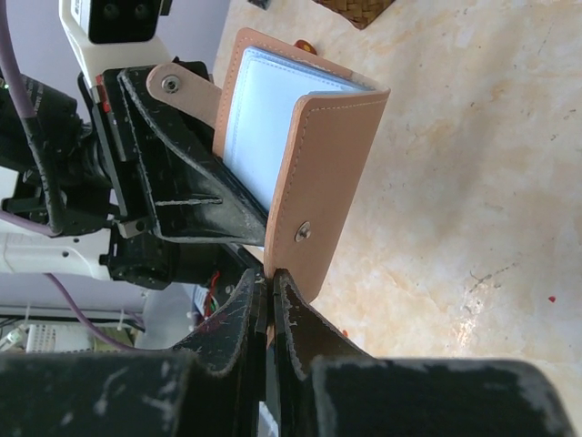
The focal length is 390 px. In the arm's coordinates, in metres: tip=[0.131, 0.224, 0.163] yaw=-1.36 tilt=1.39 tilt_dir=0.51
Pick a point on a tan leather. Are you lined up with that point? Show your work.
Tan leather: at (187, 100)
Going straight down, the gripper lands at: (498, 307)
Error right in the picture ≈ -0.044 m
Error up in the picture ≈ 0.098 m
Picture right, in the arm's axes = (cos(yaw), sin(yaw)) = (cos(-1.36), sin(-1.36)) = (0.209, -0.978)
Picture up, in the arm's axes = (-sin(yaw), cos(yaw)) = (0.978, 0.209)
Move = error right * picture right + error up * picture up = -0.044 * (0.209, -0.978) + 0.098 * (0.978, 0.209) = (0.087, 0.064) m
Goal = tip + move = (0.131, 0.224) + (0.087, 0.064) = (0.218, 0.288) m
Distance to move = sqrt(0.087^2 + 0.064^2) = 0.108 m
Lined up (within 0.02 m)? 0.108 >= 0.02, so no
